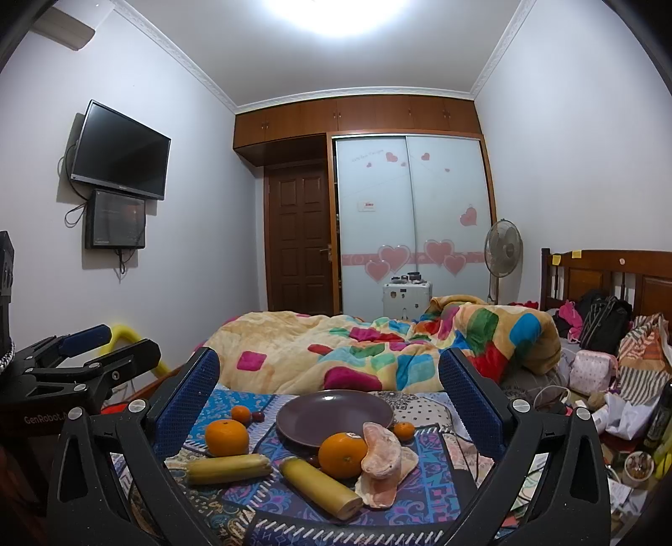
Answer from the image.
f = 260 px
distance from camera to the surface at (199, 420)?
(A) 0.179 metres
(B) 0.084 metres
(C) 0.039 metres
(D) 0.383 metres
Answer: (D) 0.383 metres
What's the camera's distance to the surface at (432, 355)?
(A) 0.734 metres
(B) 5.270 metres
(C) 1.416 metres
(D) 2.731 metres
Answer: (A) 0.734 metres
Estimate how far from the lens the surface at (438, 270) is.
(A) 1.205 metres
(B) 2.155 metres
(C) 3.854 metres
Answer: (B) 2.155 metres
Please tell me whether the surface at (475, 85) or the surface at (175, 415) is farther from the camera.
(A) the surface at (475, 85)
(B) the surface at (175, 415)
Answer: (A) the surface at (475, 85)
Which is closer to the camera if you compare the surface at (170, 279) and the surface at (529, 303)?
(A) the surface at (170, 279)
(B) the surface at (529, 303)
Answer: (B) the surface at (529, 303)
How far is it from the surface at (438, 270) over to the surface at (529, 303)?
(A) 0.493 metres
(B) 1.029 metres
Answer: (B) 1.029 metres
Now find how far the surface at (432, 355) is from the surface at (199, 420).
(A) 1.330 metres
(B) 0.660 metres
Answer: (B) 0.660 metres
